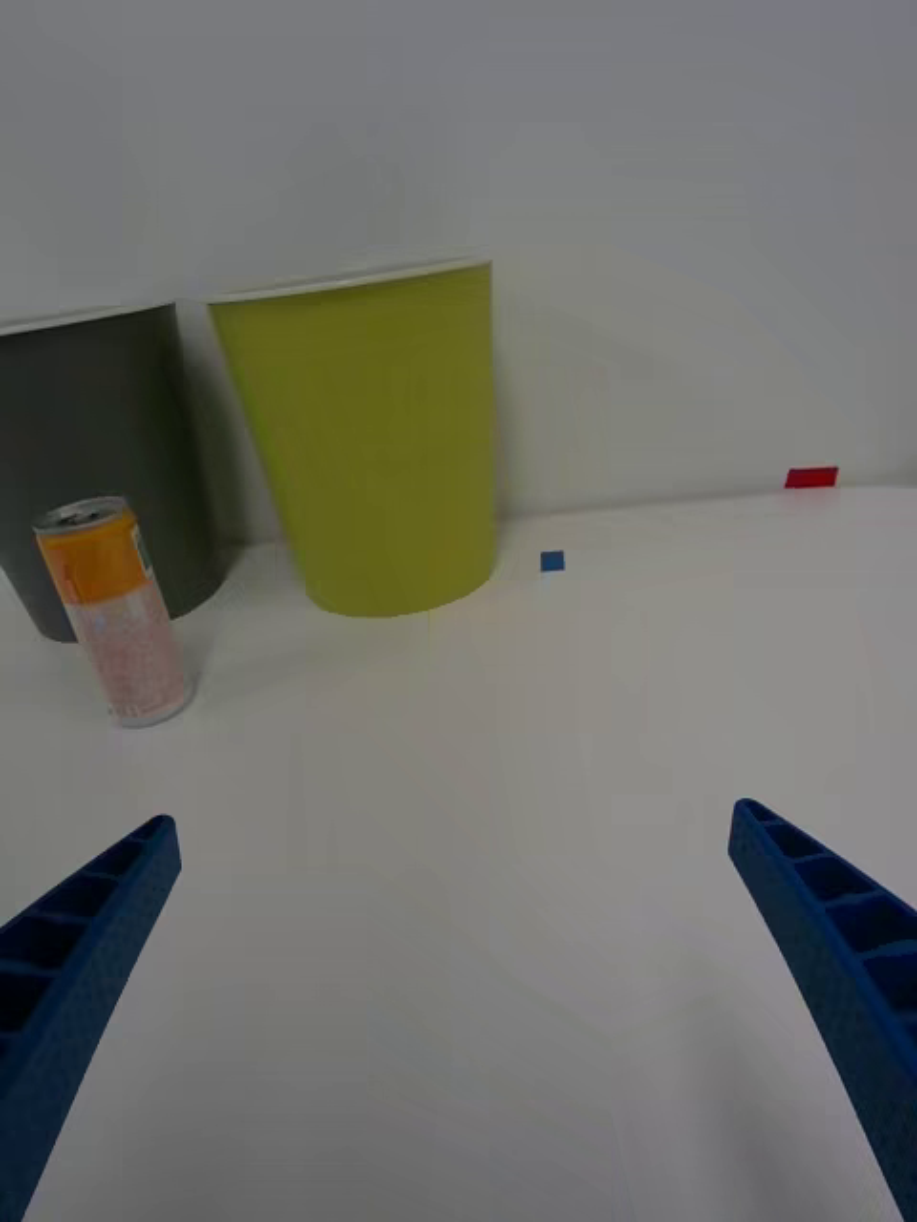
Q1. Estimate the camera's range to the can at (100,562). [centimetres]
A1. 40.9 centimetres

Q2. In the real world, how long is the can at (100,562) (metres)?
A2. 0.137 metres

